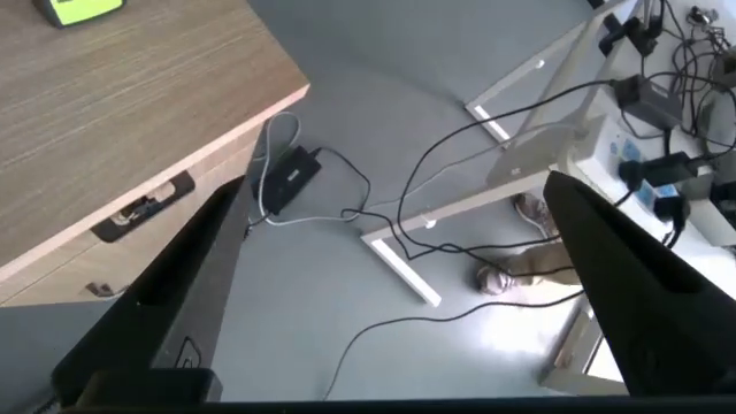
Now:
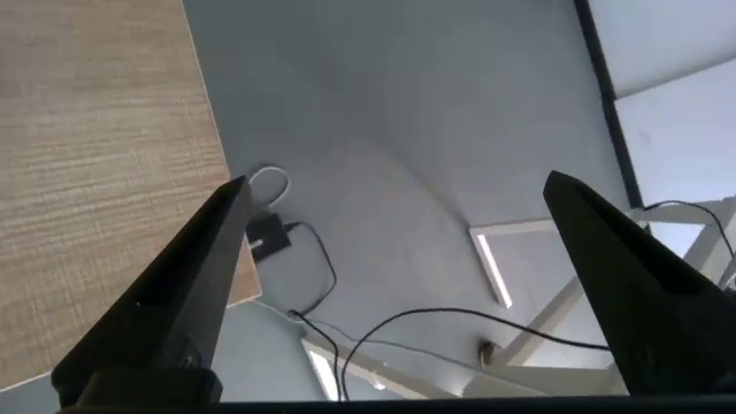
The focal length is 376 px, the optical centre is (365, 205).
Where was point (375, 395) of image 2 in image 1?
[439, 263]
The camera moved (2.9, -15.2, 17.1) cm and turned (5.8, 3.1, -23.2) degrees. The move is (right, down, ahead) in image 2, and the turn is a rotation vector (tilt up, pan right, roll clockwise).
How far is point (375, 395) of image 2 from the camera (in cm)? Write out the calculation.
Match in image 1: (439, 263)
Lens distortion: small
Corrected for the turn = (439, 263) rotated by (-5.8, -3.1, 23.2) degrees = (383, 322)
Disparity in y = 322 - 395 = -73 px
Pixels from centre = 322 - 205 = 117 px
Depth = (focal length * move down - pixels from centre * move ahead) / disparity = (376 * (-15.2) - 117 * 17.1) / (-73) = (-5715.2 - 2000.7) / (-73) = -7715.9 / (-73) = 105.7 cm
